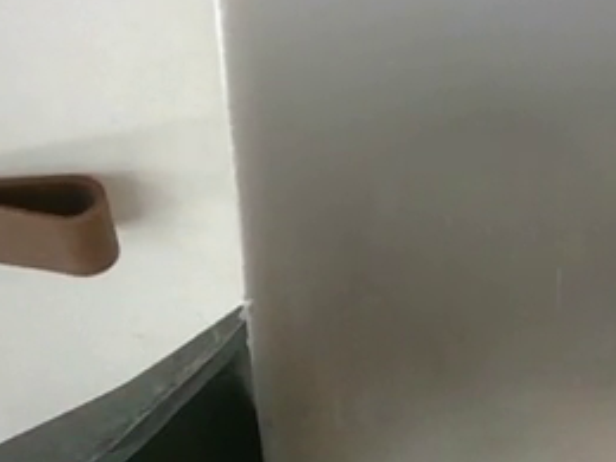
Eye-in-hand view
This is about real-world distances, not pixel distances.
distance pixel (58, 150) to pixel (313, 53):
14.6 cm
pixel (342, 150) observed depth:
8.2 cm
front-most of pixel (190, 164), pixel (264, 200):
pixel (264, 200)
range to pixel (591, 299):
9.9 cm
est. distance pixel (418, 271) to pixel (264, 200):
1.6 cm
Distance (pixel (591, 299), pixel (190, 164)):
13.4 cm
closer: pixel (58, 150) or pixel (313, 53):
pixel (313, 53)
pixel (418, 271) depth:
9.4 cm
